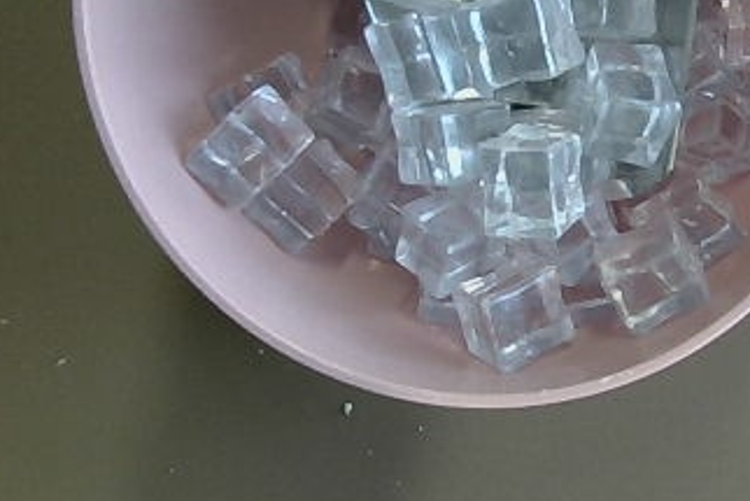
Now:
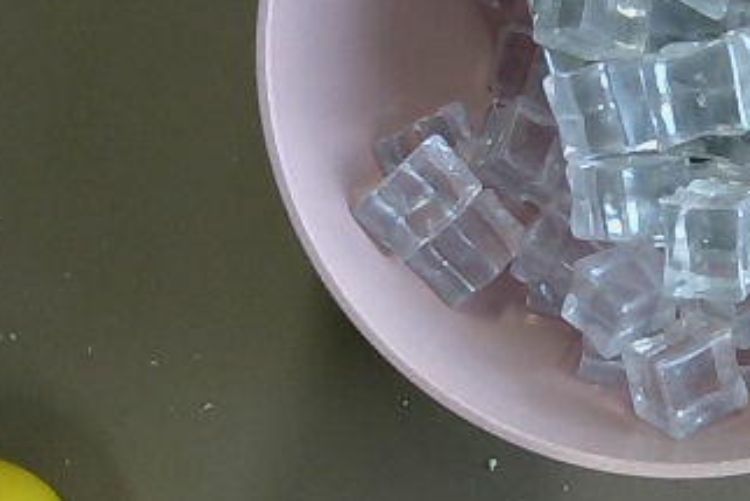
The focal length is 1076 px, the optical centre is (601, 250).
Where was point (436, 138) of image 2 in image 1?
[266, 89]
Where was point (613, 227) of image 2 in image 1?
[436, 171]
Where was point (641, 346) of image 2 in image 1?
[471, 285]
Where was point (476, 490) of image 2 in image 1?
[334, 434]
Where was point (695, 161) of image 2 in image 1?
[518, 107]
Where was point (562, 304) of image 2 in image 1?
[395, 248]
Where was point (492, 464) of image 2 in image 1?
[347, 409]
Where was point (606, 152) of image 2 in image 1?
[429, 99]
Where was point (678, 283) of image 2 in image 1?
[501, 224]
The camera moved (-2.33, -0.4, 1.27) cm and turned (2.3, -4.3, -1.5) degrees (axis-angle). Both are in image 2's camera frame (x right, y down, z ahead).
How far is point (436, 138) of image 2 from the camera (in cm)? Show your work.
Match in image 1: (266, 89)
Lens distortion: small
Without the rotation = (266, 89) rotated by (-2.3, 4.3, 1.5) degrees = (358, 128)
Parallax in x = 358 - 436 = -78 px
Pixels from centre = 358 - 601 = -243 px
Depth = (focal length * move right - pixels from centre * move ahead) / parallax = (1076 * (-2.33) - (-243) * 1.27) / (-78) = (-2507.08 - (-308.61)) / (-78) = -2198.47 / (-78) = 28.2 cm
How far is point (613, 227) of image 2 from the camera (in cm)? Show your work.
Match in image 1: (436, 171)
Lens distortion: small
Without the rotation = (436, 171) rotated by (-2.3, 4.3, 1.5) degrees = (520, 212)
Parallax in x = 520 - 613 = -93 px
Pixels from centre = 520 - 601 = -81 px
Depth = (focal length * move right - pixels from centre * move ahead) / parallax = (1076 * (-2.33) - (-81) * 1.27) / (-93) = (-2507.08 - (-102.87)) / (-93) = -2404.21 / (-93) = 25.9 cm
